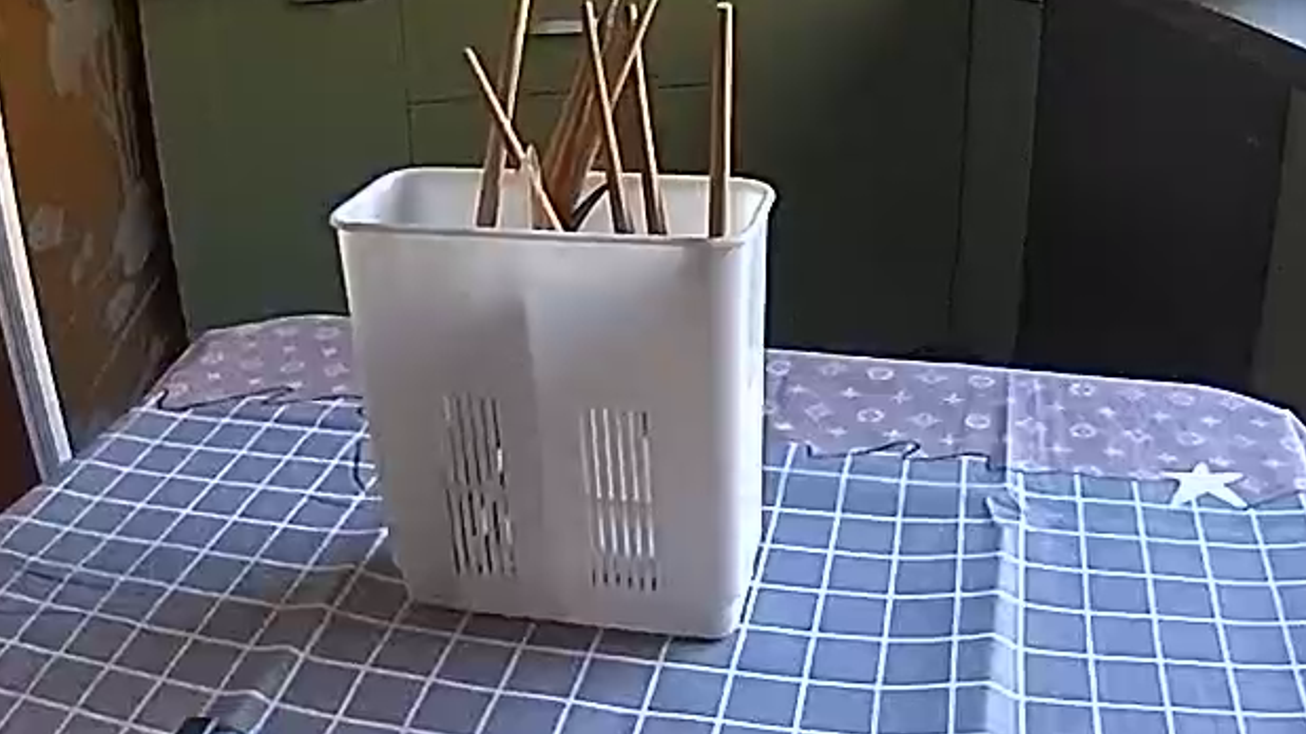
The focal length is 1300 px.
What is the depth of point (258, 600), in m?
0.48
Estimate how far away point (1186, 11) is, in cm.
129.7
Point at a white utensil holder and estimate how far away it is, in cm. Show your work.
Location: (564, 401)
Opposite edges: (363, 394), (762, 408)
Span in pixels = sqrt((762 - 363)^2 + (408 - 394)^2) = 399 px
Physical span: about 14.0 cm
Distance from the camera = focal length * physical span / span in pixels = 1300 * 14.0 / 399 = 45.6 cm
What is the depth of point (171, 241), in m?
1.85
